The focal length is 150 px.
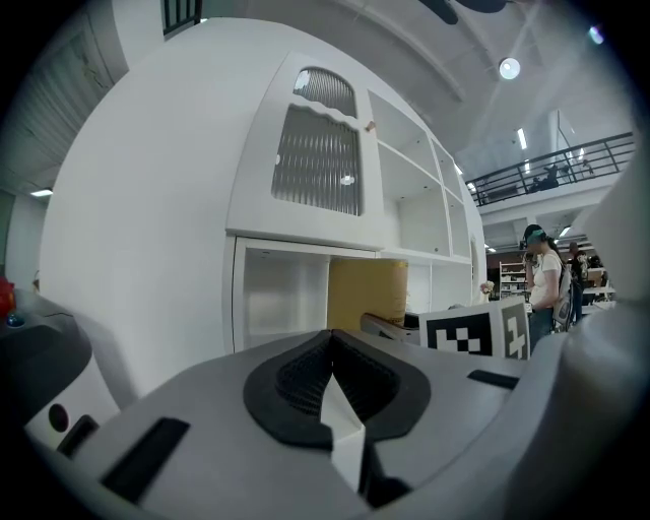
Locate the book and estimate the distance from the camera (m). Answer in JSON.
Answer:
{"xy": [369, 294], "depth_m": 0.239}

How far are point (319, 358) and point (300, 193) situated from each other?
241 millimetres

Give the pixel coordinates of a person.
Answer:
(543,279)

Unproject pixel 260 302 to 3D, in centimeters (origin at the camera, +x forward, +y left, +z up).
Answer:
(42.5, 19.6, -13.1)

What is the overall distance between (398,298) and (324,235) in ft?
0.499

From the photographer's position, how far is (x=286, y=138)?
243 mm

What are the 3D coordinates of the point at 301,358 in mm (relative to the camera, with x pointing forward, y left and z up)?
(73, 14, -53)

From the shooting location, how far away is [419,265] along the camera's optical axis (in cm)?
77.7

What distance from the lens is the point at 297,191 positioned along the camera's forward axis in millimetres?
246

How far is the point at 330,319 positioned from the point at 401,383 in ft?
0.956

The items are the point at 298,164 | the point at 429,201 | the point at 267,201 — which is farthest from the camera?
the point at 429,201

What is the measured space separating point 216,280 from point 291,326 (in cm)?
26.2

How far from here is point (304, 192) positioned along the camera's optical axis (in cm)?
25.1

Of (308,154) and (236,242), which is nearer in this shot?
(236,242)

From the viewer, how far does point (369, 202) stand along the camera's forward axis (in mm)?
305

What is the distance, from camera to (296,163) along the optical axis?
249 millimetres

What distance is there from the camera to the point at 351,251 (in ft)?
0.969

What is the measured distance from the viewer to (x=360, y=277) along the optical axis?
260 mm

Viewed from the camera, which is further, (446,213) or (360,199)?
(446,213)
